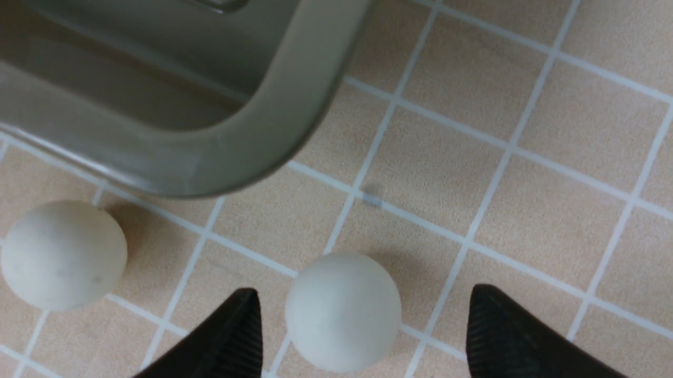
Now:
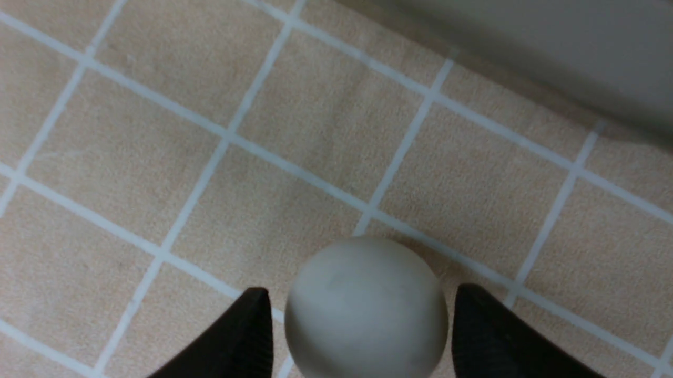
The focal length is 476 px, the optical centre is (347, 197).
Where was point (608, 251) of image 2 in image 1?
[272, 201]
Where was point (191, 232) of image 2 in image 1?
out of view
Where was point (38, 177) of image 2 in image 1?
out of view
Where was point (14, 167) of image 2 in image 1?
out of view
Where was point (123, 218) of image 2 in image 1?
out of view
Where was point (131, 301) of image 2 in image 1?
out of view
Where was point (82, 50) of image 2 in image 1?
out of view
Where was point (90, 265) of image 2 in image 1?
out of view
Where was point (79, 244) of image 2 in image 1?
out of view
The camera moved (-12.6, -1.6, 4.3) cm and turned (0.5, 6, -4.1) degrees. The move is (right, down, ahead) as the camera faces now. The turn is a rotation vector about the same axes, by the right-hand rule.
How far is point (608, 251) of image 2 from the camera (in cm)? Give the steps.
Same point in image 1: (272, 201)
Lens distortion: small
Corrected for the turn = (272, 201) rotated by (-0.5, -6, 4.1) degrees = (220, 198)
Shift in x = 220 − 608 = -388 px
Pixels from centre = 220 − 347 = -127 px
Depth = (focal length × move right − pixels from centre × move ahead) / shift = (476 × (-12.6) − (-127) × 4.3) / (-388) = (-5997.6 − (-546.1)) / (-388) = -5451.5 / (-388) = 14.1 cm
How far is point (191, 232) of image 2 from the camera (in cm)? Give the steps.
Same point in image 1: out of view, so can't triangulate
Depth by eye ≈ 13.8 cm
